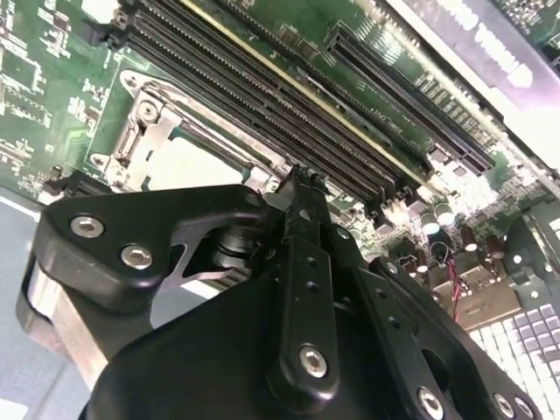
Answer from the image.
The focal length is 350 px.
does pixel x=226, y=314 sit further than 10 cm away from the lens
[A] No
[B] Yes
[A] No

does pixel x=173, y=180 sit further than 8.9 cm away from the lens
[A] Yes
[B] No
[A] Yes

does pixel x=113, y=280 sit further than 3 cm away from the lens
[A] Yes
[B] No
[A] Yes

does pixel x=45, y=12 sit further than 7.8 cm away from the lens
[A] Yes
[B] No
[A] Yes

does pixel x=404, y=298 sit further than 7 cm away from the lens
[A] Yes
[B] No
[A] Yes

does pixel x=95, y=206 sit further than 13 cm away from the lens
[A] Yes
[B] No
[B] No

